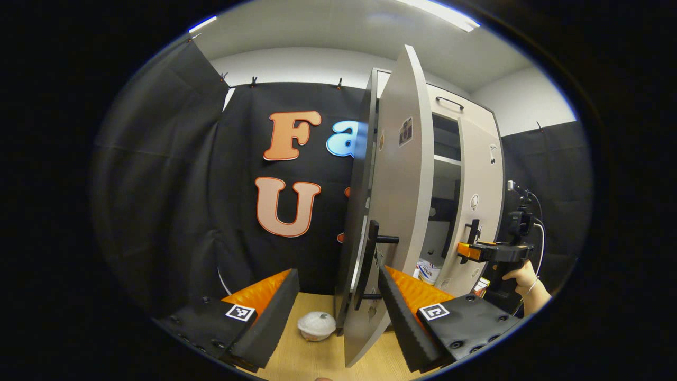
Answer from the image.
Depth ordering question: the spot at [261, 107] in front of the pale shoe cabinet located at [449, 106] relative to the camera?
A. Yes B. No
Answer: B
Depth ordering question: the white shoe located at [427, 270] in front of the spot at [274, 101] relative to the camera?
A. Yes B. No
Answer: A
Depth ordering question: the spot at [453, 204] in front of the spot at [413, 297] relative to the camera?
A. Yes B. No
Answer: B
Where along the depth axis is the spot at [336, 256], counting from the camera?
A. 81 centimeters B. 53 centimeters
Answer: A
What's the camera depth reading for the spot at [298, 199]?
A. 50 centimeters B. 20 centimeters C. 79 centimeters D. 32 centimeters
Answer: C
